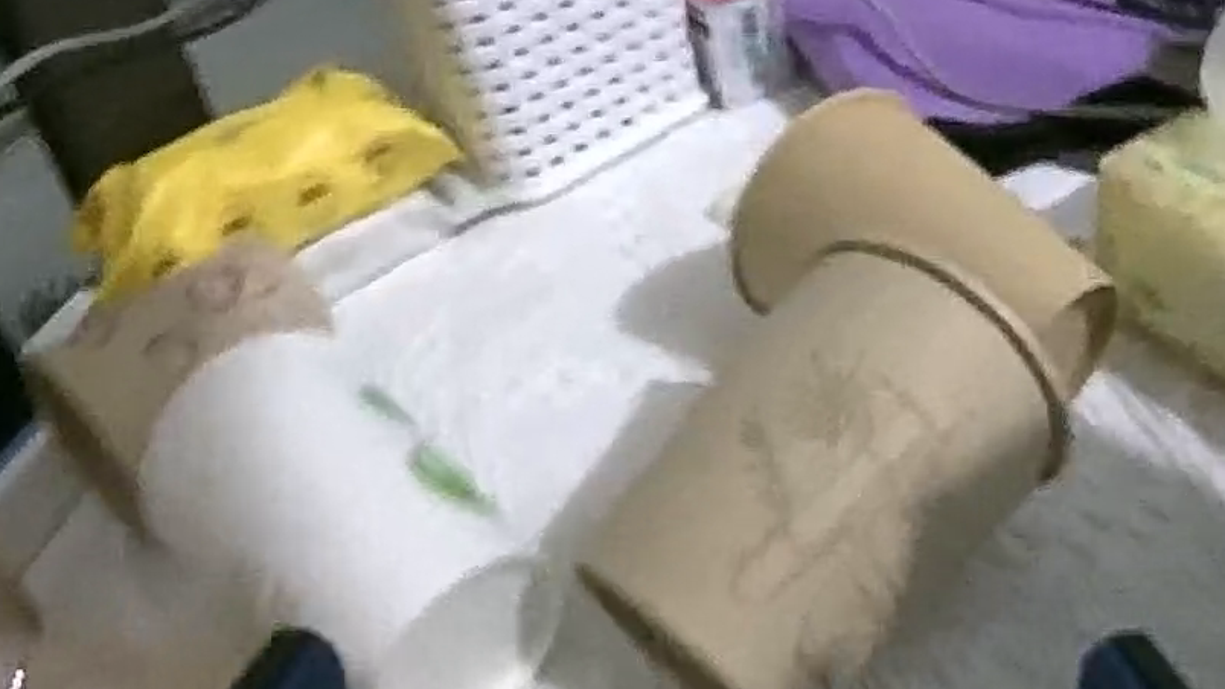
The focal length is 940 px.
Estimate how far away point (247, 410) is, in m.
0.18
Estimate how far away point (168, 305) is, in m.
0.23
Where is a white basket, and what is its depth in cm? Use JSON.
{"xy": [537, 9], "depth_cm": 30.4}
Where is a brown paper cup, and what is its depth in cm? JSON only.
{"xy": [858, 168], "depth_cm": 21.1}
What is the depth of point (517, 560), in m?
0.18
